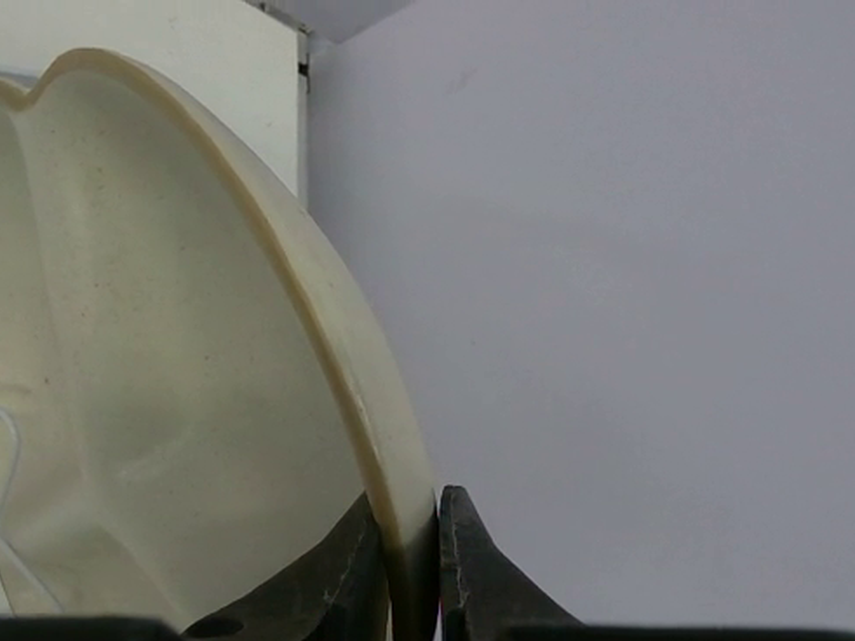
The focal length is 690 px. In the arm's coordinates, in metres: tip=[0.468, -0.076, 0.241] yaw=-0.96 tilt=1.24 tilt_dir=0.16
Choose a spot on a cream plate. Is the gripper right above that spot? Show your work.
Cream plate: pixel (119, 283)
Going straight down, the gripper lands at: (251, 501)
Error right in the image ~ -0.027 m
Error up in the image ~ 0.061 m
Image right, in the arm's axes = (cos(yaw), sin(yaw)) = (cos(-0.96), sin(-0.96)) = (0.574, -0.819)
Image up, in the arm's axes = (-sin(yaw), cos(yaw)) = (0.819, 0.574)
Move = error right * image right + error up * image up = -0.027 * (0.574, -0.819) + 0.061 * (0.819, 0.574) = (0.034, 0.057) m
Goal = tip + move = (0.468, -0.076) + (0.034, 0.057) = (0.502, -0.019) m
Length of the move = sqrt(0.034**2 + 0.057**2) = 0.066 m
Lined up (within 0.02 m)? 0.066 >= 0.02, so no
